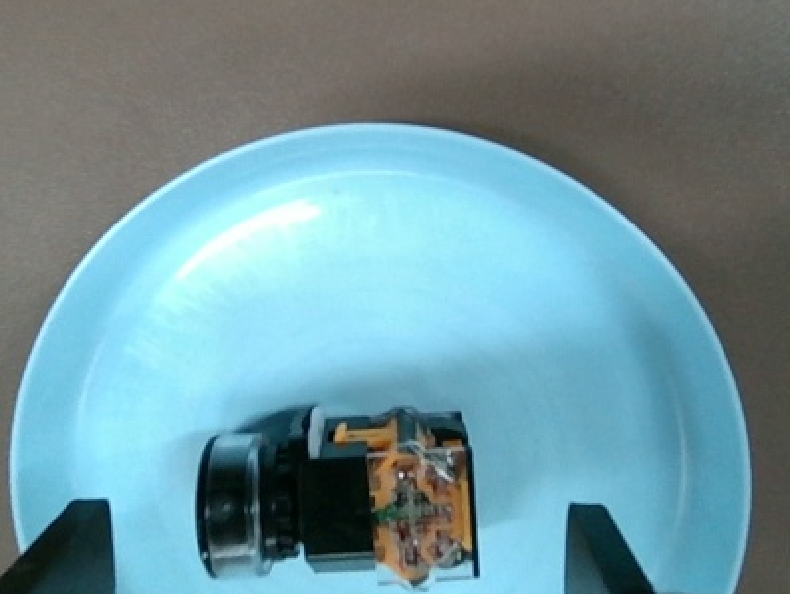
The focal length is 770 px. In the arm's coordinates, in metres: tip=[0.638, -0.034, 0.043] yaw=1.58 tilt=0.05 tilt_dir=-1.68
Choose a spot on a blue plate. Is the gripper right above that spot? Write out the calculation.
Blue plate: at (366, 267)
Where the gripper would land: (346, 515)
Offset right in the image ≈ 0.004 m
Offset up in the image ≈ 0.056 m
Image right, in the arm's axes = (cos(yaw), sin(yaw)) = (cos(1.58), sin(1.58)) = (-0.009, 1.000)
Image up, in the arm's axes = (-sin(yaw), cos(yaw)) = (-1.000, -0.009)
Move = offset right * image right + offset up * image up = 0.004 * (-0.009, 1.000) + 0.056 * (-1.000, -0.009) = (-0.056, 0.003) m
Goal = tip + move = (0.638, -0.034) + (-0.056, 0.003) = (0.582, -0.031) m
Distance to move = sqrt((-0.056)^2 + 0.003^2) = 0.056 m
Lined up (within 0.02 m)? 0.056 >= 0.02, so no
